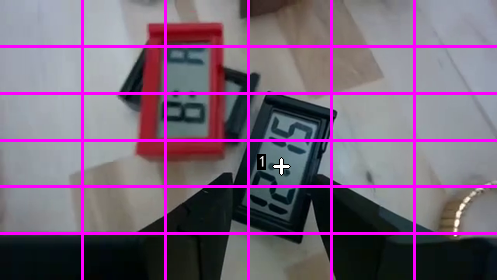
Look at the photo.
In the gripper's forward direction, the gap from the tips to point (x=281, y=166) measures 8 millimeters.
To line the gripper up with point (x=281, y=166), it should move 5 millimeters to the right and 4 millimeters up.
